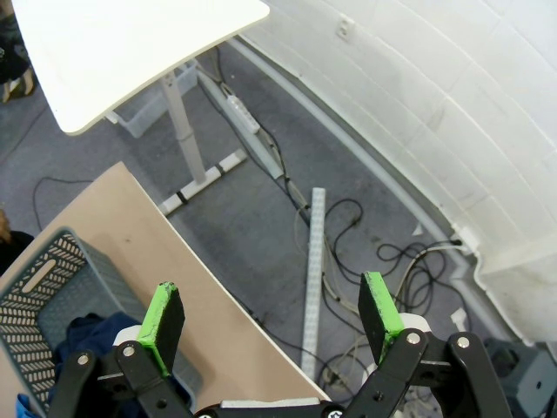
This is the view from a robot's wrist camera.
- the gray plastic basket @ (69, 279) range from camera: 45.6 centimeters
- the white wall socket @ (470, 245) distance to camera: 134.7 centimeters
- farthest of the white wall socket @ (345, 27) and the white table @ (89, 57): the white wall socket
